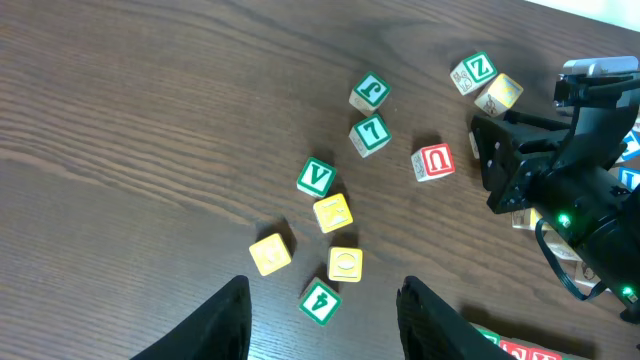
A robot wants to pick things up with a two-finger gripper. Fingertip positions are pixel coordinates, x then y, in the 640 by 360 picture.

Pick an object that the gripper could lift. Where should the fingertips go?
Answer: [[402, 177], [455, 154]]

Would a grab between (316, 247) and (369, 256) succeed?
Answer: Yes

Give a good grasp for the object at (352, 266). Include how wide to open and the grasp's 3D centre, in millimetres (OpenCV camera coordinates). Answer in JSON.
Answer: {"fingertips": [[306, 262], [377, 263]], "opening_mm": 71, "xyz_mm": [20, 82, 323]}

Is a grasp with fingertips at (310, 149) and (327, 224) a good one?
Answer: No

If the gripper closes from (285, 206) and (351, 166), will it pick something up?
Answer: Yes

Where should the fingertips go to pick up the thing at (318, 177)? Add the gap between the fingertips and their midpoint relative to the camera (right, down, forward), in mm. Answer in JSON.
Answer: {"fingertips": [[301, 160], [342, 234]], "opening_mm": 86, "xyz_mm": [-1, 17, 333]}

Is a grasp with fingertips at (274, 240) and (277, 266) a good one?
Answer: No

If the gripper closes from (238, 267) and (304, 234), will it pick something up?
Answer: Yes

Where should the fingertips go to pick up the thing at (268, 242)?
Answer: [[248, 265], [296, 240]]

